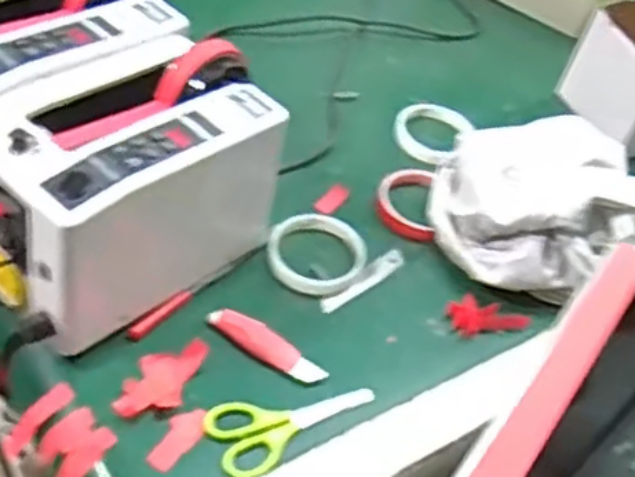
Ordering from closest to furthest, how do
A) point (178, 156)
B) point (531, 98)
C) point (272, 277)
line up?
1. point (178, 156)
2. point (272, 277)
3. point (531, 98)

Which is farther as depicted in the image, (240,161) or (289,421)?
(240,161)

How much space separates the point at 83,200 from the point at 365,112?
0.43 m

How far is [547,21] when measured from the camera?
112.3 centimetres

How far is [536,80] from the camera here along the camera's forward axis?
104.6 centimetres

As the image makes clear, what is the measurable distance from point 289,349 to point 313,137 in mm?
278

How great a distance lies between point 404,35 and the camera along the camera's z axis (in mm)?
1060

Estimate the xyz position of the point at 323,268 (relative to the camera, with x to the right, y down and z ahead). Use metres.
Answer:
(0.005, 0.026, 0.751)

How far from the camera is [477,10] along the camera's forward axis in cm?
114.8

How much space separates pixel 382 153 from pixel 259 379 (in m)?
0.32

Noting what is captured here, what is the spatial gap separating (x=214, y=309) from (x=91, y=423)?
0.459ft

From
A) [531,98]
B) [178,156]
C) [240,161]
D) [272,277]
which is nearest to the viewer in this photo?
[178,156]

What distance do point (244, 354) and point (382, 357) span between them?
0.11m

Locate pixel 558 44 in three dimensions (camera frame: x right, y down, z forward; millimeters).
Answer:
(318, -255, 1116)

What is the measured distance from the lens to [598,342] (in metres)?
0.33

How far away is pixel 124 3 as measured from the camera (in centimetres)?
72.9

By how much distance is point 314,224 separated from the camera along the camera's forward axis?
773mm

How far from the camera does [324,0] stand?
1094 mm

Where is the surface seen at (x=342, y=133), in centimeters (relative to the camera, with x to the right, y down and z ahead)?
(2.6, -11.1, 89.8)

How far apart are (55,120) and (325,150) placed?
314mm

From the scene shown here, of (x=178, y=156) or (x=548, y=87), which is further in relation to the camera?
(x=548, y=87)

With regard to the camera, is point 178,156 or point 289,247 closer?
point 178,156

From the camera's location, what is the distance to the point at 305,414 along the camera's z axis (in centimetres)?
64.1
